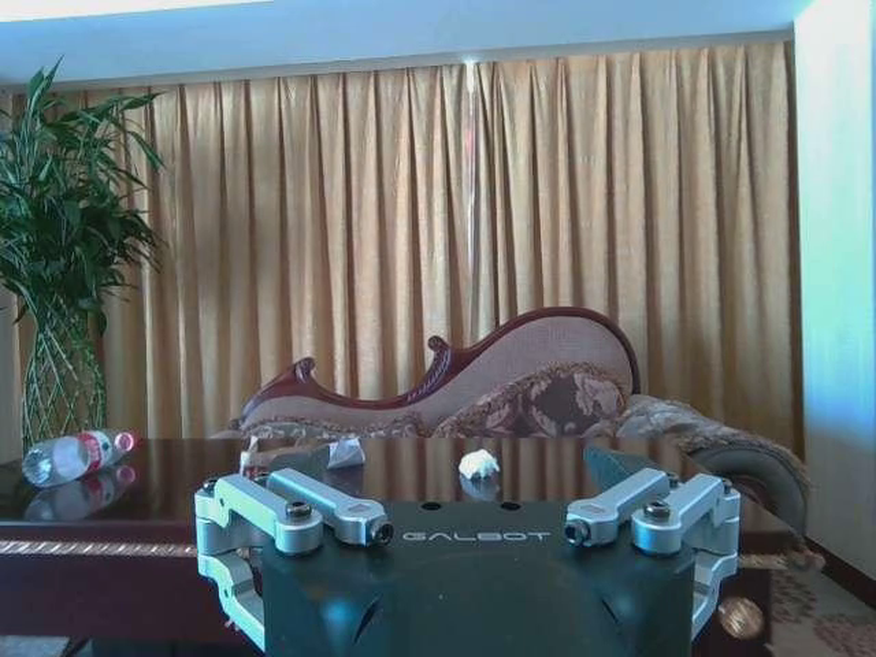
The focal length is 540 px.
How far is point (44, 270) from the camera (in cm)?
213.0
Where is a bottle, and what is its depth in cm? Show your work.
Location: (75, 456)
Edge pixels: (75, 434), (84, 476)
Size in the image = sqrt((84 - 75)^2 + (476 - 434)^2) = 43 px
True size ≈ 6.6 cm
Depth = focal length * true size / size in the image = 540 * 6.6 / 43 = 82.9 cm
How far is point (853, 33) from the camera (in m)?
1.895
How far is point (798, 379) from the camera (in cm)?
257.1
